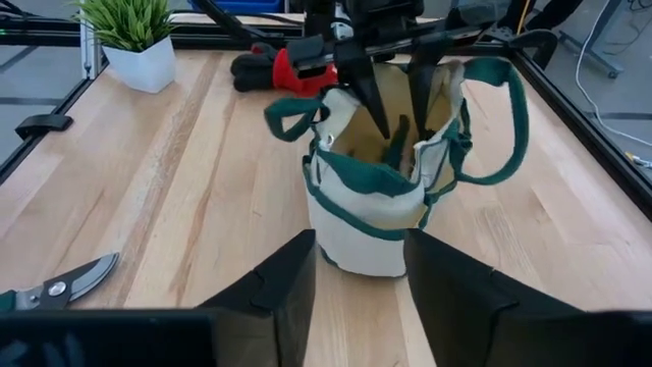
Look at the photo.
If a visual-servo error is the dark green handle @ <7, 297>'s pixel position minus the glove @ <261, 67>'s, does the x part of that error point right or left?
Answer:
left
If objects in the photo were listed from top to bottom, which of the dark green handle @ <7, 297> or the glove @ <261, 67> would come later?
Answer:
the dark green handle
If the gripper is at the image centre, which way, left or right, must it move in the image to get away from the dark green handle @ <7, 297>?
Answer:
right
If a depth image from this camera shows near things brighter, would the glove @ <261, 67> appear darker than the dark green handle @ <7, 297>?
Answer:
yes
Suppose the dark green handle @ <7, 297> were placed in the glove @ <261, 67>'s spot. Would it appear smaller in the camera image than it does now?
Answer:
yes
